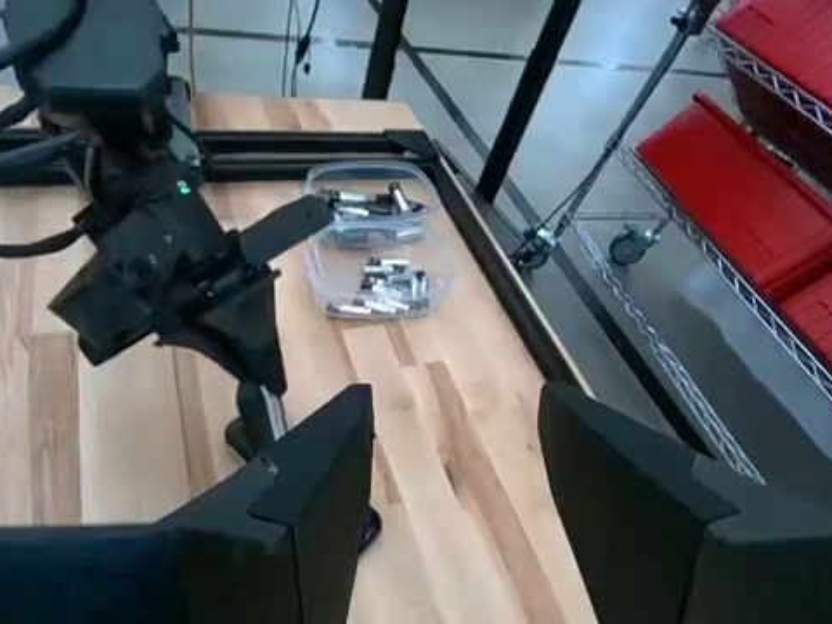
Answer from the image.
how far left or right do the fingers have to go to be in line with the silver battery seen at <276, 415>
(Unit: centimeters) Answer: left by 9.4 centimeters
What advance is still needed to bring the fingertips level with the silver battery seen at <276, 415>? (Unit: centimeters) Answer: 21.0 centimeters
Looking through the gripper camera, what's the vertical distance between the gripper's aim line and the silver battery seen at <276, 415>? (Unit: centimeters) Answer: down by 12.7 centimeters
